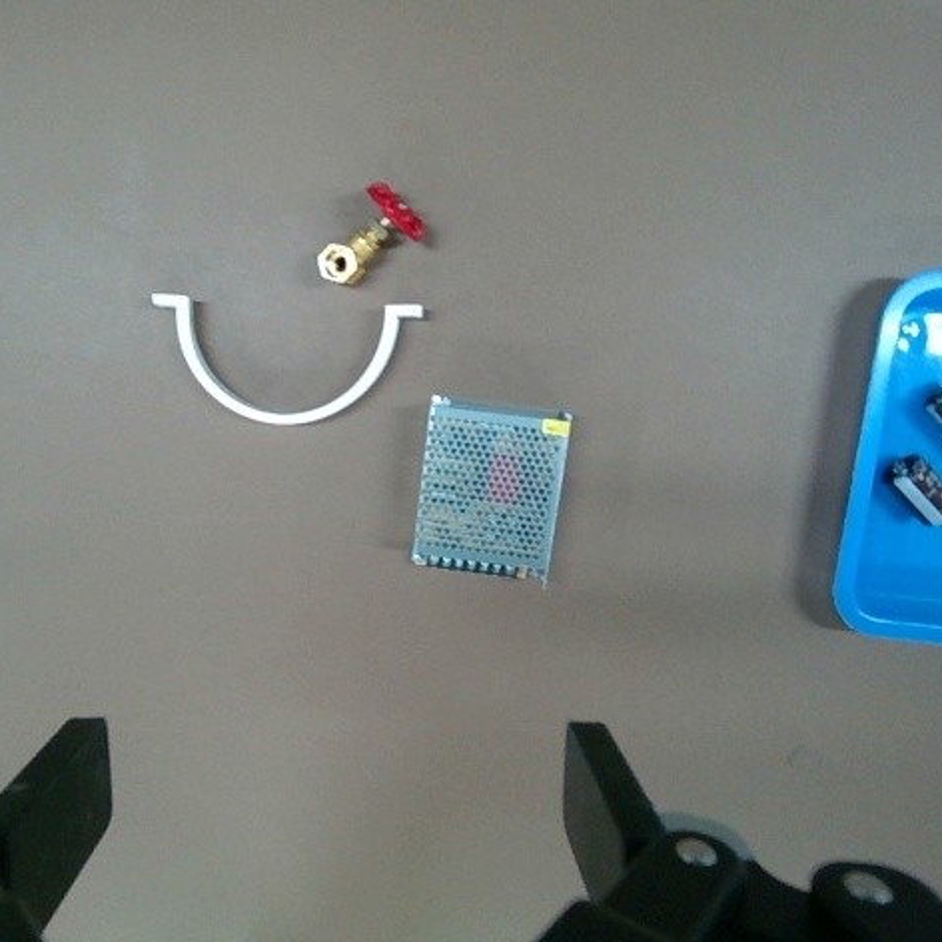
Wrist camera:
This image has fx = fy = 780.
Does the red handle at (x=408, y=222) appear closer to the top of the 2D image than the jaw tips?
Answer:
yes
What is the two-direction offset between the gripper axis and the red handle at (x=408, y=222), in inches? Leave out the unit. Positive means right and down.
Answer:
(1.0, -7.9)
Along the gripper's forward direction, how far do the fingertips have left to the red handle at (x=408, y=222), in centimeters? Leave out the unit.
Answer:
38.8
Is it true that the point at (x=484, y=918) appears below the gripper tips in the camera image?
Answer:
yes
